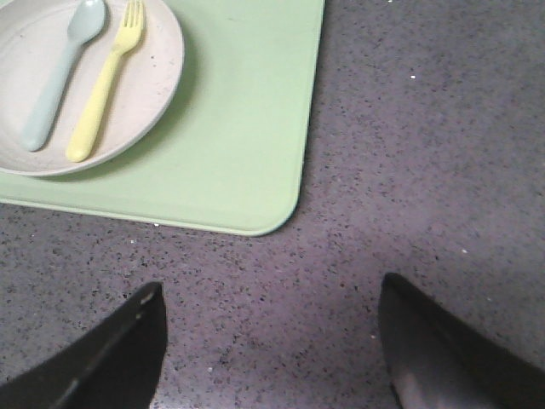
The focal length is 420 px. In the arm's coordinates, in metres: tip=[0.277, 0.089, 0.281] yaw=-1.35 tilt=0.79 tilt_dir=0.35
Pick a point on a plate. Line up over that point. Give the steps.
Plate: at (32, 31)
Going straight down, the gripper lands at: (315, 353)
Error right in the image ≈ -0.241 m
Error up in the image ≈ 0.279 m
Image right, in the arm's axes = (cos(yaw), sin(yaw)) = (cos(-1.35), sin(-1.35)) = (0.219, -0.976)
Image up, in the arm's axes = (-sin(yaw), cos(yaw)) = (0.976, 0.219)
Move = error right · image right + error up · image up = -0.241 · (0.219, -0.976) + 0.279 · (0.976, 0.219) = (0.220, 0.296) m
Target = tip + move = (0.277, 0.089) + (0.220, 0.296) = (0.497, 0.385) m
Length of the move = √(0.220² + 0.296²) = 0.369 m
Lined up before moving (within 0.02 m)? 0.369 ≥ 0.02, so no
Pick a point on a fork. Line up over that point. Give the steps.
Fork: at (131, 27)
Going straight down, the gripper lands at: (315, 353)
Error right in the image ≈ -0.148 m
Error up in the image ≈ 0.277 m
Image right, in the arm's axes = (cos(yaw), sin(yaw)) = (cos(-1.35), sin(-1.35)) = (0.219, -0.976)
Image up, in the arm's axes = (-sin(yaw), cos(yaw)) = (0.976, 0.219)
Move = error right · image right + error up · image up = -0.148 · (0.219, -0.976) + 0.277 · (0.976, 0.219) = (0.238, 0.205) m
Target = tip + move = (0.277, 0.089) + (0.238, 0.205) = (0.515, 0.294) m
Length of the move = √(0.238² + 0.205²) = 0.314 m
Lined up before moving (within 0.02 m)? 0.314 ≥ 0.02, so no
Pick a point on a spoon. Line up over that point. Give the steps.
Spoon: at (86, 25)
Going straight down, the gripper lands at: (315, 353)
Error right in the image ≈ -0.186 m
Error up in the image ≈ 0.276 m
Image right, in the arm's axes = (cos(yaw), sin(yaw)) = (cos(-1.35), sin(-1.35)) = (0.219, -0.976)
Image up, in the arm's axes = (-sin(yaw), cos(yaw)) = (0.976, 0.219)
Move = error right · image right + error up · image up = -0.186 · (0.219, -0.976) + 0.276 · (0.976, 0.219) = (0.229, 0.242) m
Target = tip + move = (0.277, 0.089) + (0.229, 0.242) = (0.506, 0.331) m
Length of the move = √(0.229² + 0.242²) = 0.333 m
Lined up before moving (within 0.02 m)? 0.333 ≥ 0.02, so no
